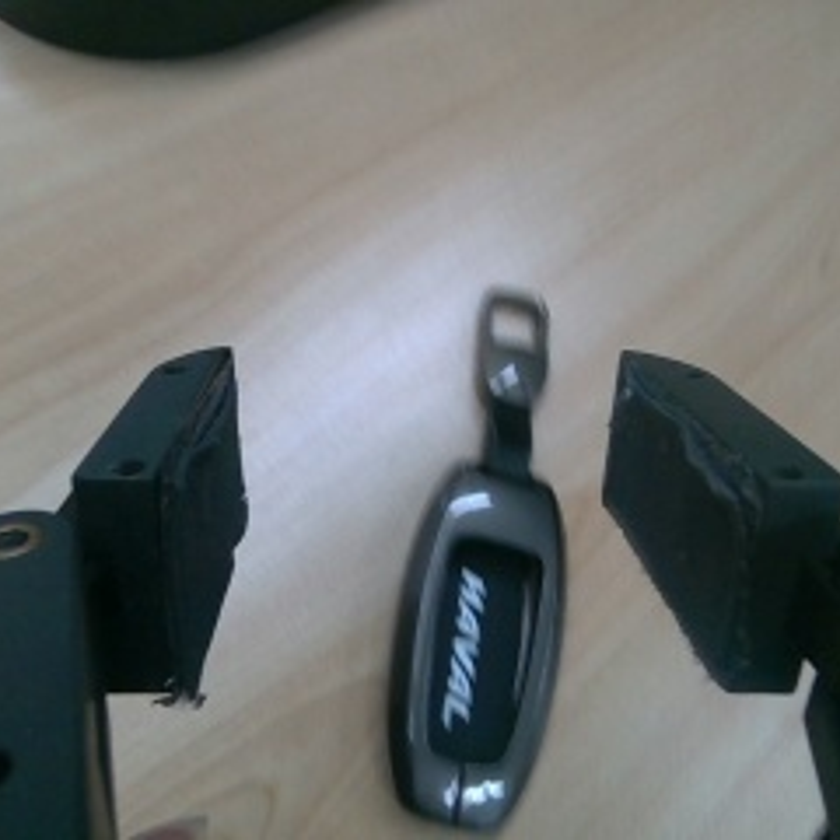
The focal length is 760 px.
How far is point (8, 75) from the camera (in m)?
0.263
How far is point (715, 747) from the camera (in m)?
0.197
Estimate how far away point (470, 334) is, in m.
0.242
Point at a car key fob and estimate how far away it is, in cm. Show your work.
Pixel: (477, 638)
Endpoints: (415, 550), (561, 571)
Size in pixels = √((561 - 415)² + (571 - 550)²) = 148 px
Actual size ≈ 3.8 cm
Distance = focal length · actual size / size in pixels = 760 · 3.8 / 148 = 19.5 cm
